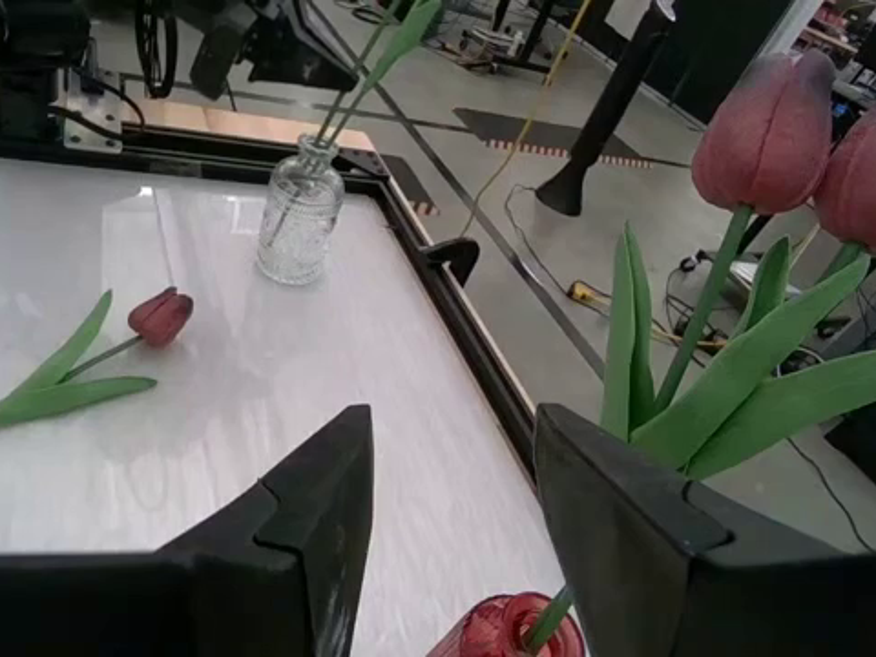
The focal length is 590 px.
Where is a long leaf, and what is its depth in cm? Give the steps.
Location: (825, 391)
Endpoints: (816, 365), (837, 415)
Size in pixels = √((837 − 816)² + (415 − 365)²) = 54 px
Real size ≈ 1.6 cm
Distance from the camera = focal length × real size ÷ size in pixels = 590 × 1.6 ÷ 54 = 17.5 cm
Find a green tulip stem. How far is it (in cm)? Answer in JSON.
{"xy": [128, 344], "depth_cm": 43.1}
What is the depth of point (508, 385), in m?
0.53
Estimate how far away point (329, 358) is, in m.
0.50
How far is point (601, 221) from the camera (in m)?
3.15
